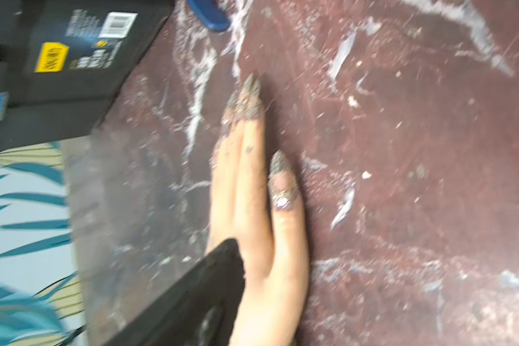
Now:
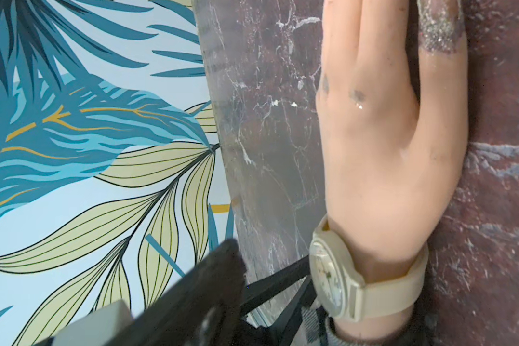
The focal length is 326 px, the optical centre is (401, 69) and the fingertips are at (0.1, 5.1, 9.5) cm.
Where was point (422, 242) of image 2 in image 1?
[286, 345]
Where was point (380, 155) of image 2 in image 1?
[252, 286]
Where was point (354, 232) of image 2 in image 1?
out of view
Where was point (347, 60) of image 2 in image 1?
[228, 224]
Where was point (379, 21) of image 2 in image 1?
[247, 197]
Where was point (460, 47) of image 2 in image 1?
[296, 205]
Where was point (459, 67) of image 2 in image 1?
[297, 217]
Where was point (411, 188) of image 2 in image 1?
[273, 304]
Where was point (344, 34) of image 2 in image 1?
[225, 206]
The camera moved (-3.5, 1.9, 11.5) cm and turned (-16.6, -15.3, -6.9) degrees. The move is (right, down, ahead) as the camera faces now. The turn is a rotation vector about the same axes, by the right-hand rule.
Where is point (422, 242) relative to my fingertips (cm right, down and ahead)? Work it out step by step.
In image 1: (286, 345)
Lens distortion: small
Corrected for the turn = (286, 345) rotated by (16.6, 15.3, 6.9) degrees = (368, 194)
Disparity in x = 368 - 422 = -54 px
Pixels from centre = 368 - 401 = -33 px
Depth = (focal length * move right - pixels from centre * move ahead) / disparity = (326 * (-3.5) - (-33) * 11.5) / (-54) = (-1141 - (-379.5)) / (-54) = -761.5 / (-54) = 14.1 cm
Right of the camera: about 0.9 cm
Down from the camera: about 7.0 cm
From the fingertips = (right, down, depth) - fingertips = (0.9, 7.0, 14.1) - (0.1, 5.1, 9.5) = (0.8, 1.9, 4.6) cm
Would the fingertips close on that exact spot? no
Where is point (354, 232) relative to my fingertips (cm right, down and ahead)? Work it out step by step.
In image 1: out of view, so can't triangulate
Depth by eye: about 14.0 cm
Right of the camera: about -2.0 cm
Down from the camera: about 6.6 cm
From the fingertips = (right, down, depth) - fingertips = (-2.0, 6.6, 14.0) - (0.1, 5.1, 9.5) = (-2.1, 1.5, 4.5) cm
Would the fingertips close on that exact spot? no
